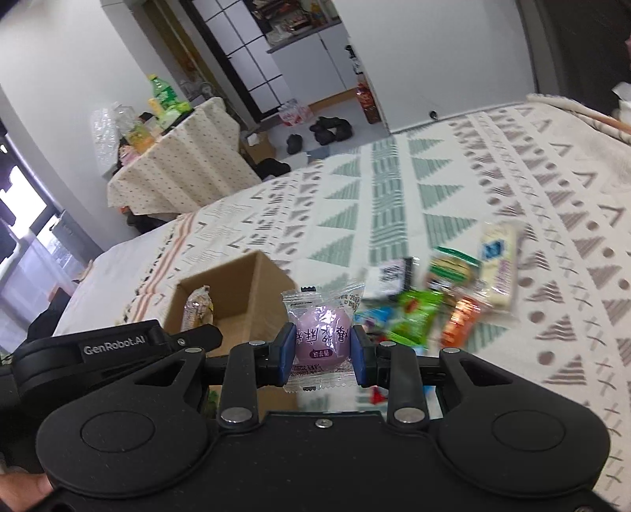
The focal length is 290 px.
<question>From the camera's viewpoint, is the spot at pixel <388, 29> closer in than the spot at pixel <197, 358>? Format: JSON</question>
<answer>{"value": false}</answer>
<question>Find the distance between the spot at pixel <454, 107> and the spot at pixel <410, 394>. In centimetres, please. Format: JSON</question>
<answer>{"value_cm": 168.4}</answer>
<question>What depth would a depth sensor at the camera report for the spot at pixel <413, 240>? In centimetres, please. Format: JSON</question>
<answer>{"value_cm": 38.2}</answer>
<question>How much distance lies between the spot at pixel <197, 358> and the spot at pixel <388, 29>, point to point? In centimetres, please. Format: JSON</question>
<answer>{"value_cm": 157.0}</answer>
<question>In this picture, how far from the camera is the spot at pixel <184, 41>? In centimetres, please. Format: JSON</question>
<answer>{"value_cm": 236.9}</answer>
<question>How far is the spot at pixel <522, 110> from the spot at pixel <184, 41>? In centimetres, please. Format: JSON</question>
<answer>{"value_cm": 349.8}</answer>
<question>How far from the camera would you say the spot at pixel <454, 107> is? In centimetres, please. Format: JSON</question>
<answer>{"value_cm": 134.0}</answer>
